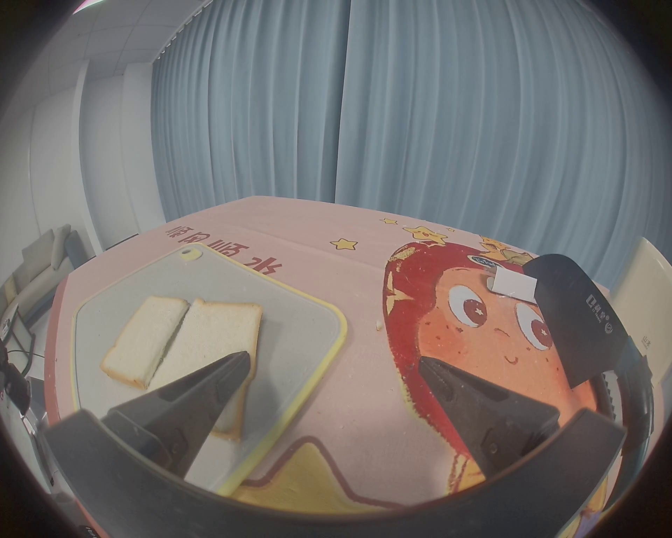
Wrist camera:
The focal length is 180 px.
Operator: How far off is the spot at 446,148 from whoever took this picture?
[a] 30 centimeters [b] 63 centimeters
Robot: b
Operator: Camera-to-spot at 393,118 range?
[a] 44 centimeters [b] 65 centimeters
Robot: b
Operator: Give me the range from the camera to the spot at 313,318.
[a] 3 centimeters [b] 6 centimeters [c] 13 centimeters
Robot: c
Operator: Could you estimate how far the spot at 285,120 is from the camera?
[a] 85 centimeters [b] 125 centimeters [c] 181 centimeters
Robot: a
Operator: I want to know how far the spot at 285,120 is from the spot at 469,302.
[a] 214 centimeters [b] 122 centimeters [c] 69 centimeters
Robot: b
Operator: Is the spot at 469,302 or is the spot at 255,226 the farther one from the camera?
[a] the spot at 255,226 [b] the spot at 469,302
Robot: a
